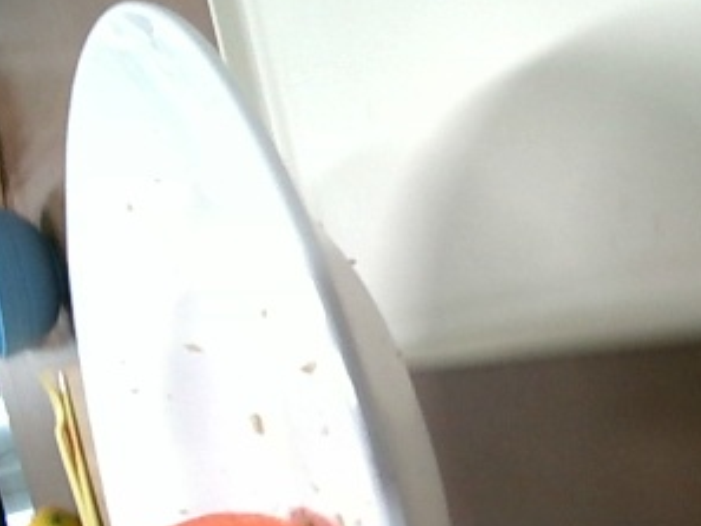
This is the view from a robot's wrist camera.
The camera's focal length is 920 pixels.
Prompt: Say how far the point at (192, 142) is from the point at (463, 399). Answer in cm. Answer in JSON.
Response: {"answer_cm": 12.8}

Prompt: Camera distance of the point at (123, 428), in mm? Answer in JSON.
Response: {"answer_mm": 287}

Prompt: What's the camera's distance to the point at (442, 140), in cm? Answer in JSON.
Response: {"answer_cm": 28.3}

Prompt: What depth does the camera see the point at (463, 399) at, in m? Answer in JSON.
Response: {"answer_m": 0.299}

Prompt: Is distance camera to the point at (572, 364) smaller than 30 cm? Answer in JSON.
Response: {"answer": true}

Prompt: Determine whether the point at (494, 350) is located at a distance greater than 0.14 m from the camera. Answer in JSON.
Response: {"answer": true}

